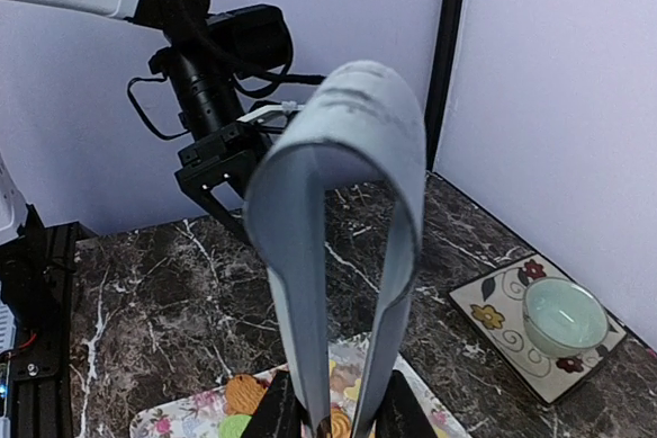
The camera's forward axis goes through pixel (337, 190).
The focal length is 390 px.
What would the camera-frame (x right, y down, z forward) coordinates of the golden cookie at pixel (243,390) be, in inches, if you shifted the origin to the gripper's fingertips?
[-3.7, 5.7, 9.7]
